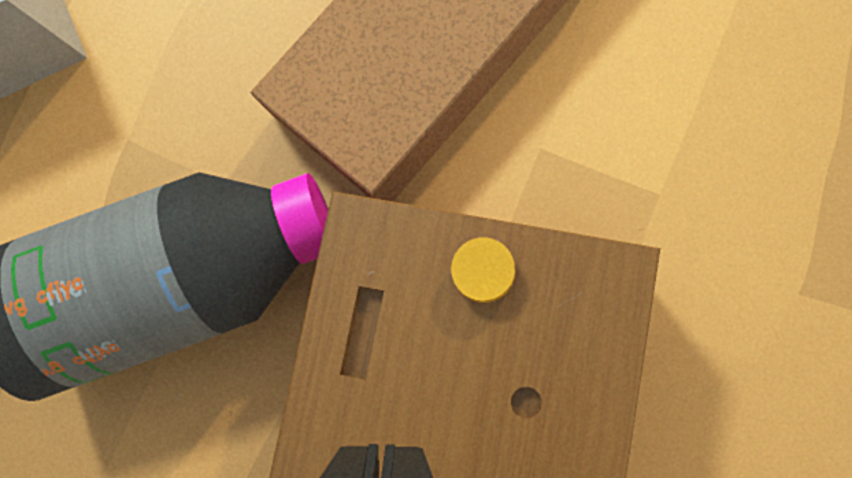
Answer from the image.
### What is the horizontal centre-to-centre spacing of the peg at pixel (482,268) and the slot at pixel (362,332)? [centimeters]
4.3

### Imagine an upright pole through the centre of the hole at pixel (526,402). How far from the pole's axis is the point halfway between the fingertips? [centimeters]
2.0

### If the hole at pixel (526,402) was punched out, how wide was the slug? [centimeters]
0.9

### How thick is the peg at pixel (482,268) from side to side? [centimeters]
1.9

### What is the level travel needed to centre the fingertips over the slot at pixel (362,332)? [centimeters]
3.9

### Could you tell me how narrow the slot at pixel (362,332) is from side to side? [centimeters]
0.8

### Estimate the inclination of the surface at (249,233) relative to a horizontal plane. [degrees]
35

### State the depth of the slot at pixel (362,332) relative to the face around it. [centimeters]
0.5

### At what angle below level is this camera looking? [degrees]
78

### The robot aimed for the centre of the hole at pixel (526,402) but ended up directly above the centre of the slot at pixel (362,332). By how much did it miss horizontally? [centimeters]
5.5

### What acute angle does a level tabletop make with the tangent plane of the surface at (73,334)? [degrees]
35

